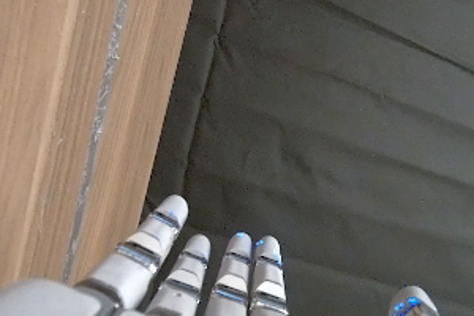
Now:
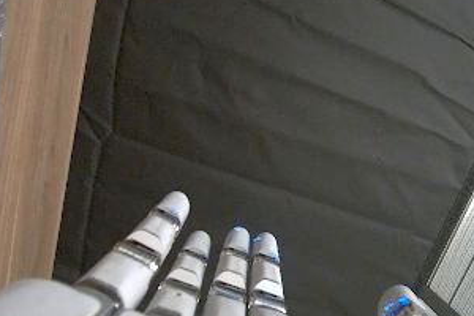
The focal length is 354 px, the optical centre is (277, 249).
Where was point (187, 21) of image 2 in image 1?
[268, 103]
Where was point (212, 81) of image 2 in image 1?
[292, 164]
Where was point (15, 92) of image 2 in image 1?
[100, 195]
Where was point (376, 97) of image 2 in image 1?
[470, 173]
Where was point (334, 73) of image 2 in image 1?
[424, 150]
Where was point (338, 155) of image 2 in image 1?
[430, 237]
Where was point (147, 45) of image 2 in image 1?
[224, 129]
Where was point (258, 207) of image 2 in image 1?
[339, 299]
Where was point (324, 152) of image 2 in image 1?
[414, 234]
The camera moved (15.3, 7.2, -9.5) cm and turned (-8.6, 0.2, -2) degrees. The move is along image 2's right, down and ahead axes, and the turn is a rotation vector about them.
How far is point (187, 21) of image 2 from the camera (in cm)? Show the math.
Match in image 1: (268, 103)
Lens distortion: small, but non-square pixels can throw off triangulation
Depth ≈ 63.0 cm
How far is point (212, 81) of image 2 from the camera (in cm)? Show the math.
Match in image 1: (292, 164)
Lens distortion: small, but non-square pixels can throw off triangulation
Depth ≈ 66.5 cm
